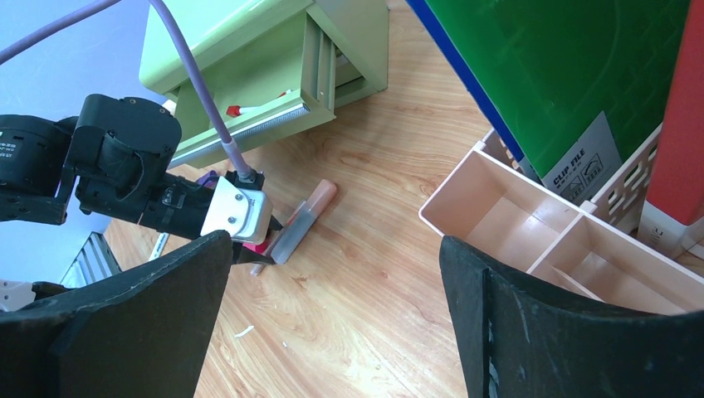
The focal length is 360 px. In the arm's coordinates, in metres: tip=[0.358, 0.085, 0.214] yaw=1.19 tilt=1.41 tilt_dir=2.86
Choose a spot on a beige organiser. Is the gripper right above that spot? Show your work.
Beige organiser: pixel (565, 242)
Spot straight below the gripper: (469, 315)
Offset right in the picture ≈ 0.083 m
Offset up in the picture ≈ 0.021 m
Picture right, in the arm's axes = (cos(yaw), sin(yaw)) = (cos(1.19), sin(1.19)) = (0.372, 0.928)
Picture up, in the arm's axes = (-sin(yaw), cos(yaw)) = (-0.928, 0.372)
Move = offset right × picture right + offset up × picture up = 0.083 × (0.372, 0.928) + 0.021 × (-0.928, 0.372) = (0.011, 0.085) m
Target = tip + move = (0.358, 0.085) + (0.011, 0.085) = (0.369, 0.170) m
Length of the move = √(0.011² + 0.085²) = 0.086 m
Lined up (within 0.02 m)? 0.086 ≥ 0.02, so no
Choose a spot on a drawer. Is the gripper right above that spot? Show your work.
Drawer: pixel (285, 62)
Spot straight below the gripper: (469, 315)
Offset right in the picture ≈ -0.156 m
Offset up in the picture ≈ 0.310 m
Picture right, in the arm's axes = (cos(yaw), sin(yaw)) = (cos(1.19), sin(1.19)) = (0.372, 0.928)
Picture up, in the arm's axes = (-sin(yaw), cos(yaw)) = (-0.928, 0.372)
Move = offset right × picture right + offset up × picture up = -0.156 × (0.372, 0.928) + 0.310 × (-0.928, 0.372) = (-0.346, -0.029) m
Target = tip + move = (0.358, 0.085) + (-0.346, -0.029) = (0.012, 0.056) m
Length of the move = √((-0.346)² + (-0.029)²) = 0.347 m
Lined up (within 0.02 m)? 0.347 ≥ 0.02, so no
